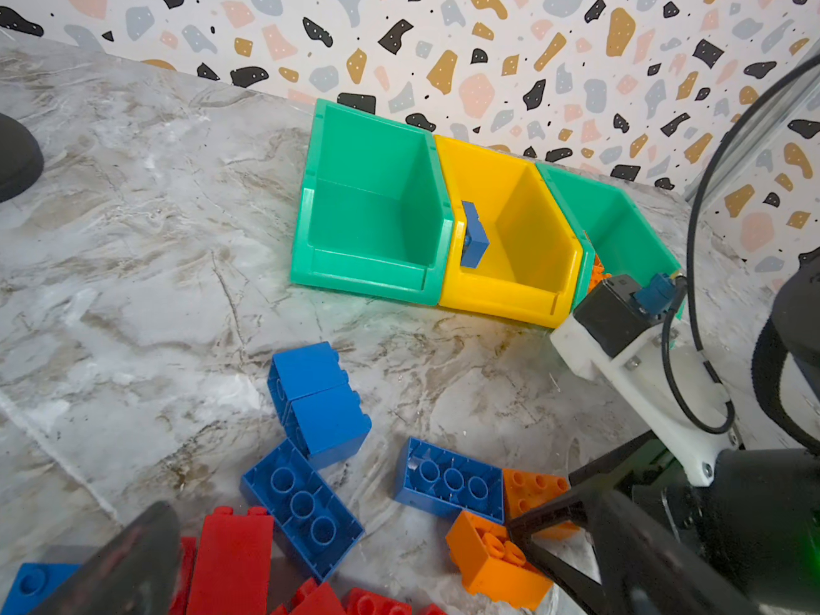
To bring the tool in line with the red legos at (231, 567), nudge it left.
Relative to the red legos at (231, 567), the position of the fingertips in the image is higher.
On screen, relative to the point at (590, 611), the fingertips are higher.
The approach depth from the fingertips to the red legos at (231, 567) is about 0.047 metres.
